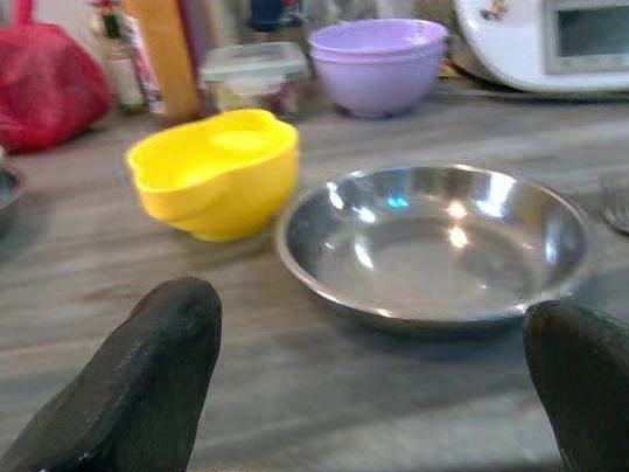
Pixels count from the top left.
The estimated width of the bowl located at (215, 178) is 9.5 centimeters.
The bowl located at (215, 178) sits 25.5 centimeters from the camera.
